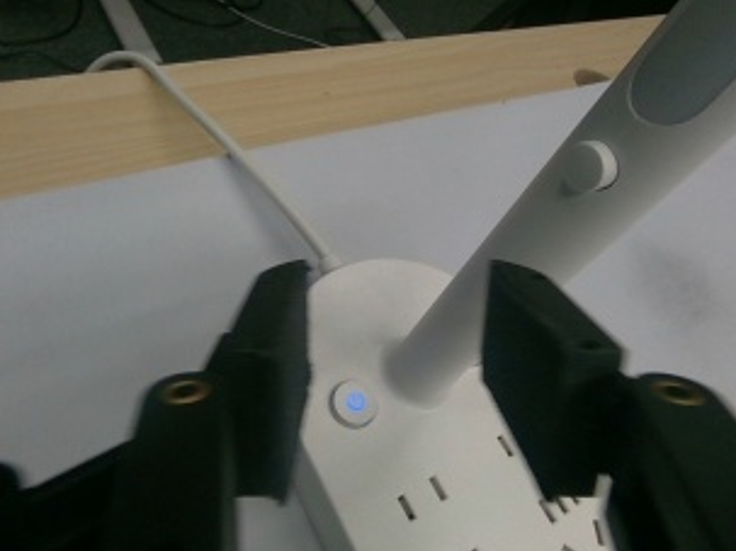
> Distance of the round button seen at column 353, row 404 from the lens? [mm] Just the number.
174
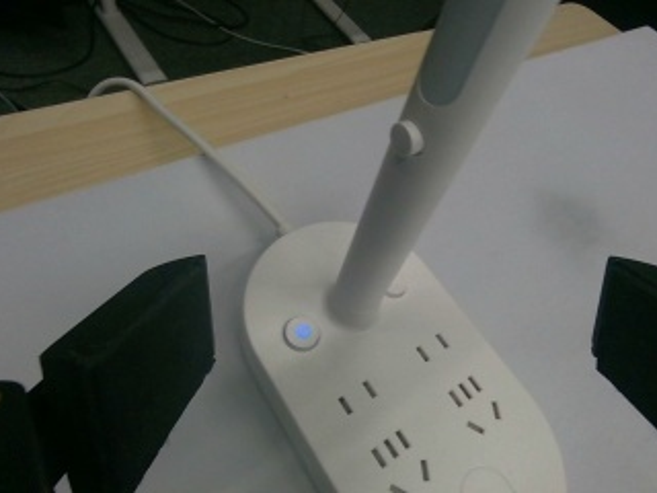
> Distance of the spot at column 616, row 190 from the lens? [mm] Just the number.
345
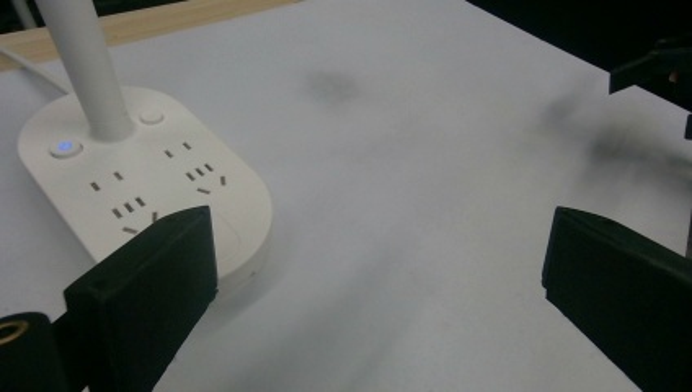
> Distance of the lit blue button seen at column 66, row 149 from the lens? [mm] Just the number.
206
